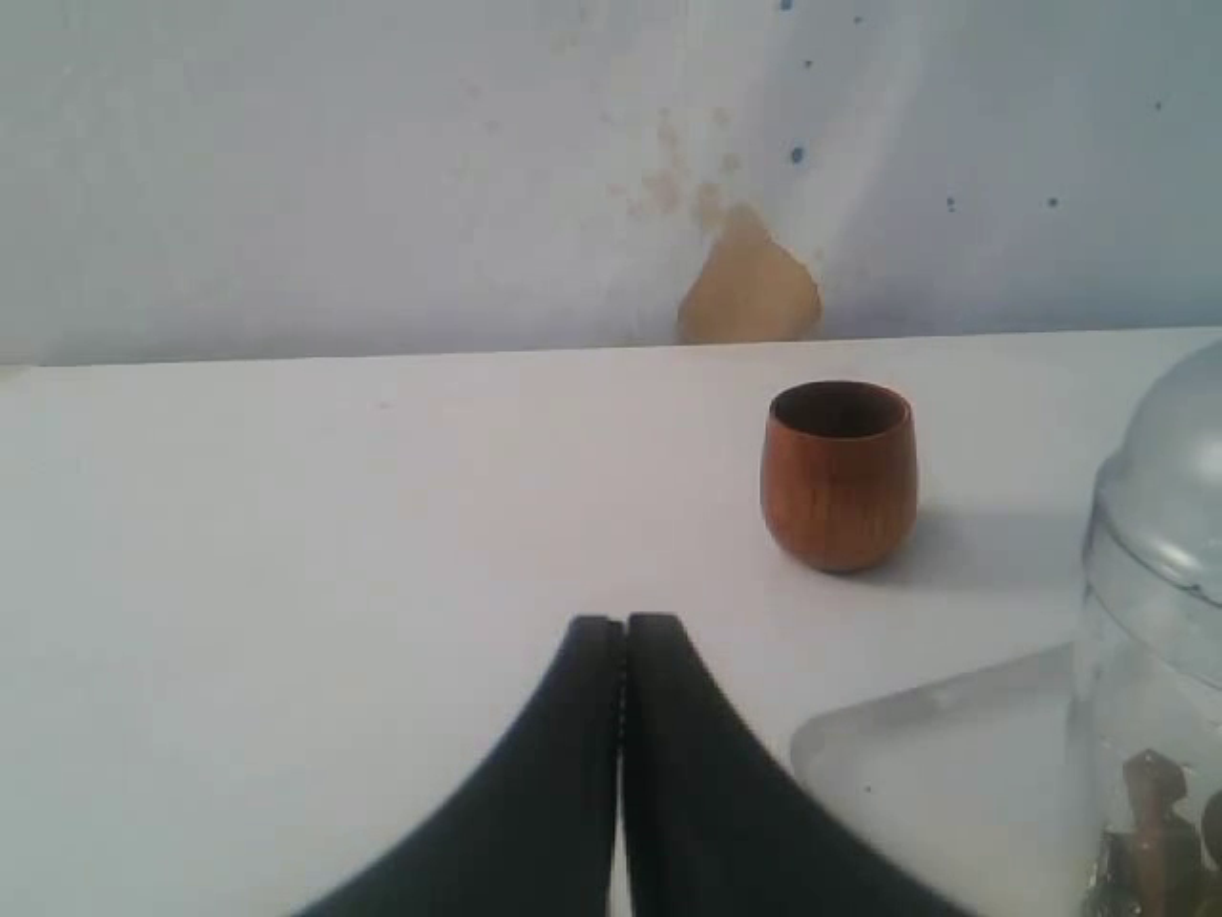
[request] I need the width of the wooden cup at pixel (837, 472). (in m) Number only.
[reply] 0.069
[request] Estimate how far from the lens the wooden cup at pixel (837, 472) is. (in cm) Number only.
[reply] 41.4
